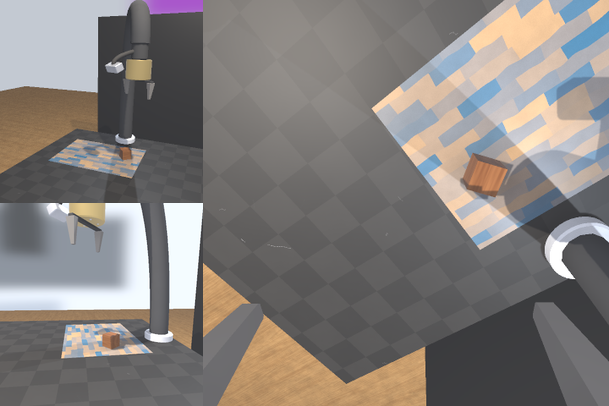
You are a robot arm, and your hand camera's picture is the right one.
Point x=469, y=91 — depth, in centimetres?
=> 31.9cm
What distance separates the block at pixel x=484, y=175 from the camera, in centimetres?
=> 32.1cm
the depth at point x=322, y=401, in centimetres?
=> 160.2cm
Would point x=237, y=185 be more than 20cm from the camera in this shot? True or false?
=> true
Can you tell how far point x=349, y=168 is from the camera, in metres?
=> 0.362m
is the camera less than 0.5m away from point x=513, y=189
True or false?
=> true
